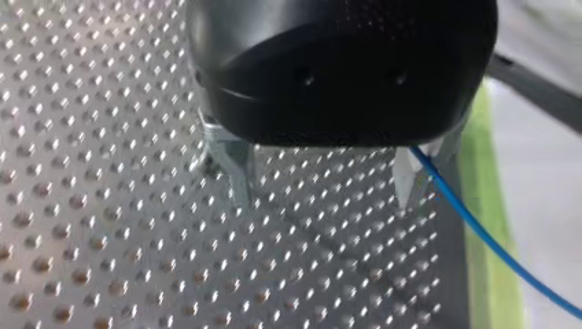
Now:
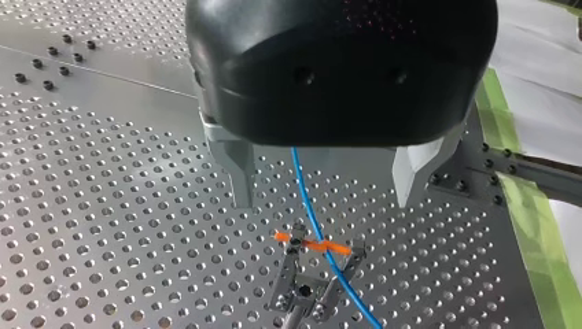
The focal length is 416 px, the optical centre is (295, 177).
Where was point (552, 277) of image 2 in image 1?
[474, 138]
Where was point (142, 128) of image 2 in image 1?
out of view
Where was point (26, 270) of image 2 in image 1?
out of view
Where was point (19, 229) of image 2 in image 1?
out of view
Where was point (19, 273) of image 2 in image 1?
out of view
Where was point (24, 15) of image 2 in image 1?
out of view
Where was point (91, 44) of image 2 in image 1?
out of view
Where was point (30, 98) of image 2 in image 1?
out of view
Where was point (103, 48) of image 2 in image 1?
out of view
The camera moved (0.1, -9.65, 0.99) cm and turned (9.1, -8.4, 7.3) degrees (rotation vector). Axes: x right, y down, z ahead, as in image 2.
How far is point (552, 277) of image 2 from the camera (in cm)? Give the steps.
Match in image 1: (474, 138)
Lens distortion: small
Without the rotation = (474, 138) rotated by (-9.1, 8.4, -7.3) degrees = (547, 176)
Shift in y = 176 - 277 = -101 px
Pixels from centre = 176 - 177 = -1 px
Depth = (focal length × move down - pixels from centre × move ahead) / shift = (416 × (-9.65) - (-1) × 0.99) / (-101) = (-4014.4 - (-0.99)) / (-101) = -4013.41 / (-101) = 39.7 cm
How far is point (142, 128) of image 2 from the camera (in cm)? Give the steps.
Match in image 1: out of view, so can't triangulate
Depth by eye ≈ 42.9 cm
